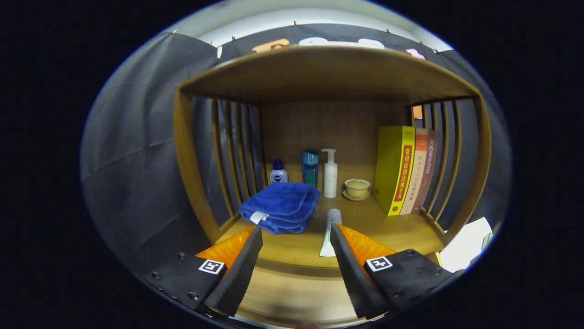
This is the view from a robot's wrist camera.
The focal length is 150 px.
camera to the white pump bottle at (330, 173) distance pls
19.6 in
Please report how much more distance separates the camera from the blue bottle at (310, 167) than from the point at (349, 252).
17.0 in
Depth of the point at (328, 156) from the viewer?
19.9 in
Distance from camera to the point at (194, 188): does it exceed 20 in? (Y/N)
N
Verify: the point at (202, 105) has smaller depth from the camera than the point at (289, 166). (Y/N)
N
what depth is the point at (322, 129) at
19.6 in
